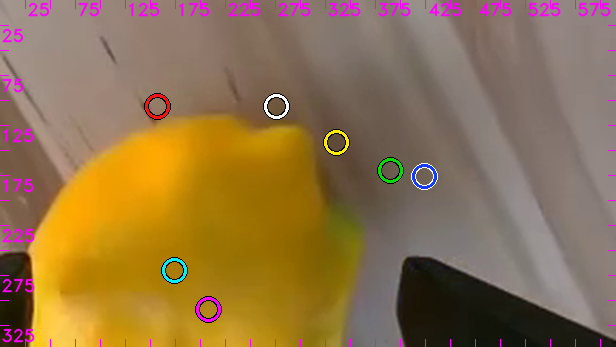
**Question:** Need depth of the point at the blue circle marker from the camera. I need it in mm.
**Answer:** That's 157 millimeters.

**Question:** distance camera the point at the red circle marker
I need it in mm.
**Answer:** 145 millimeters, roughly.

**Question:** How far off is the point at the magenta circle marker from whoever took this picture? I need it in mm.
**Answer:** 113 millimeters, roughly.

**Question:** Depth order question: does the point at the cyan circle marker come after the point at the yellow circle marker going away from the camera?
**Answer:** no

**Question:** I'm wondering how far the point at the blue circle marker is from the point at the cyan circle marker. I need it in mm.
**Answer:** 66 millimeters or so.

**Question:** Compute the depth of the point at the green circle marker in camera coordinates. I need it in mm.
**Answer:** It's roughly 155 millimeters from the lens.

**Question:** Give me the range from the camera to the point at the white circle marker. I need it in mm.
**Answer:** About 149 millimeters.

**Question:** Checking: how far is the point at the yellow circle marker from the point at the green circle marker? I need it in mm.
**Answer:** Looks like 13 millimeters.

